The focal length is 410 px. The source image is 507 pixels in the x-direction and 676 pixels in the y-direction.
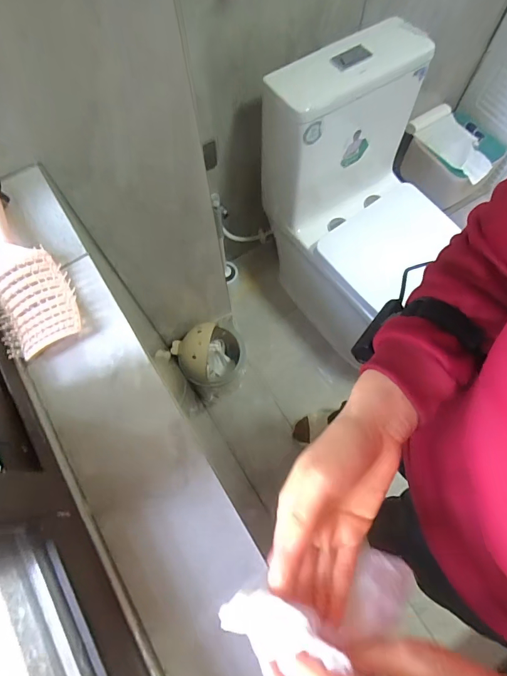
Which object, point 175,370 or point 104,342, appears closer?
point 104,342

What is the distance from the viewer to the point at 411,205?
1112mm

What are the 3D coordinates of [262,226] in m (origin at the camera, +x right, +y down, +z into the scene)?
(0.029, -0.363, 1.311)

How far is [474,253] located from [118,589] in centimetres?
42.7

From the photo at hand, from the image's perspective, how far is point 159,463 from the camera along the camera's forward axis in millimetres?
397

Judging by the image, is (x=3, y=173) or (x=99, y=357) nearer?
(x=99, y=357)

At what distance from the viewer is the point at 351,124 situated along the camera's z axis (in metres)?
0.915

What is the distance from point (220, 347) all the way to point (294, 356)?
293 mm

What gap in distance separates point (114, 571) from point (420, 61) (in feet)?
3.540

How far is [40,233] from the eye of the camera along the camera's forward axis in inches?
19.39

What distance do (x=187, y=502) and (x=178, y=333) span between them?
845 millimetres

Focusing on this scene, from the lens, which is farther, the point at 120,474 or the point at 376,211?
the point at 376,211

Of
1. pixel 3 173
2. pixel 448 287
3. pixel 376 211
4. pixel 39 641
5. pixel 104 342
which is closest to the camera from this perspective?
pixel 39 641

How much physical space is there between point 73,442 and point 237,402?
92.3cm

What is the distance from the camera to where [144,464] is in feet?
1.304

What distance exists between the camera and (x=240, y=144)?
99.9cm

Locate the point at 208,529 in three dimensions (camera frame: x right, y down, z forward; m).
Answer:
(-0.041, 0.174, 0.378)

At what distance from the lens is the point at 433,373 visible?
0.316 m

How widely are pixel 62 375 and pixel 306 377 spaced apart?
1.062 metres

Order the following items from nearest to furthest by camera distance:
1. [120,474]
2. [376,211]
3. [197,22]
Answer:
[120,474], [197,22], [376,211]

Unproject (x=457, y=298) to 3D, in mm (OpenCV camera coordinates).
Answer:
(175, -34, 347)

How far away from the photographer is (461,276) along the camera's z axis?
1.142 feet

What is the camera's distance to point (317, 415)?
1.341 meters
